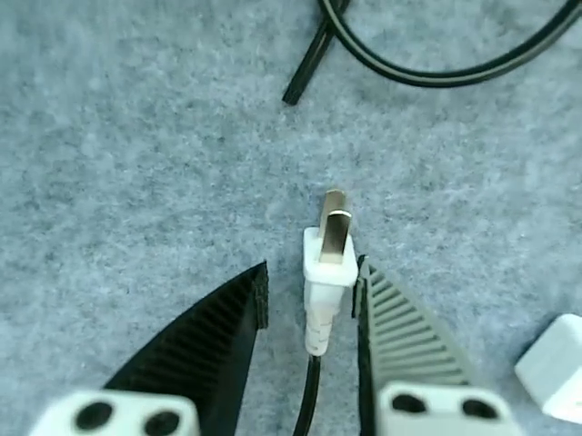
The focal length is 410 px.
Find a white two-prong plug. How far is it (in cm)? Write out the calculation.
Position in the image: (330, 265)
Edge pixels: (304, 272), (357, 272)
Size in pixels = 357 - 304 = 53 px
True size ≈ 1.5 cm
Depth = focal length · true size / size in pixels = 410 · 1.5 / 53 = 11.6 cm
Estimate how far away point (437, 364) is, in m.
0.084
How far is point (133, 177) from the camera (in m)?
0.118
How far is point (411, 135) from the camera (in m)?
0.112
